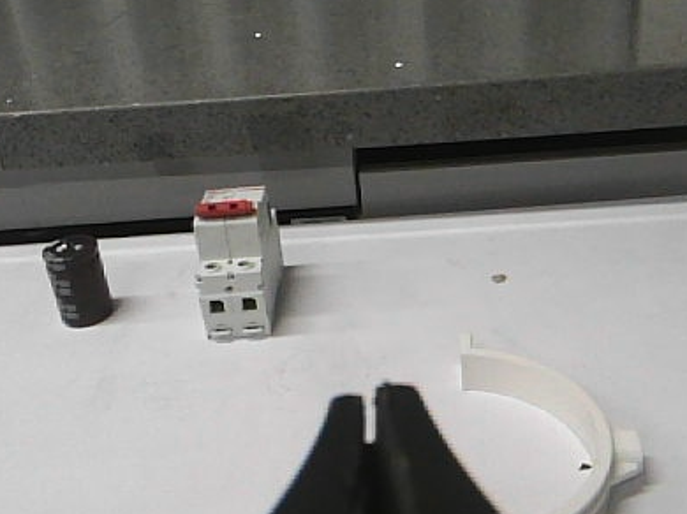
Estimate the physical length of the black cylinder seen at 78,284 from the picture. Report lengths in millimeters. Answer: approx. 54 mm
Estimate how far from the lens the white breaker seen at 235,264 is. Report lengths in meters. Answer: approx. 0.464 m
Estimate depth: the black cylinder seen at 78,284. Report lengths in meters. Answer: approx. 0.492 m
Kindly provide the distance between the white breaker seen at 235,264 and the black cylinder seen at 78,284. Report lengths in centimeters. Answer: approx. 9.7 cm
